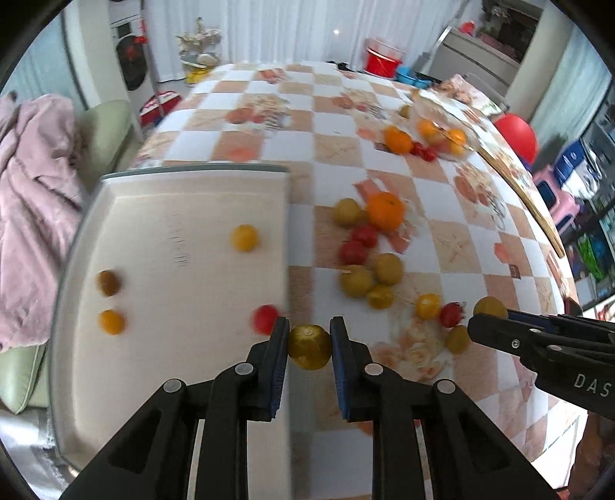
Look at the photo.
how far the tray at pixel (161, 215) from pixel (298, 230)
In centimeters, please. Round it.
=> I get 14 centimeters.
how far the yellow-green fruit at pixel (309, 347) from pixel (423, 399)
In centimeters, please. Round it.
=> I get 6 centimeters.
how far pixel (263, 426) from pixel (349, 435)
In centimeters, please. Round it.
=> I get 6 centimeters.
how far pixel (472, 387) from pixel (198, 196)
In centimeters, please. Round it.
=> I get 33 centimeters.
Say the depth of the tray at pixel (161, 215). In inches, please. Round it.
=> Estimated at 8 inches.
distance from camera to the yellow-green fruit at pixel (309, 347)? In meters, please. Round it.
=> Around 0.11 meters.
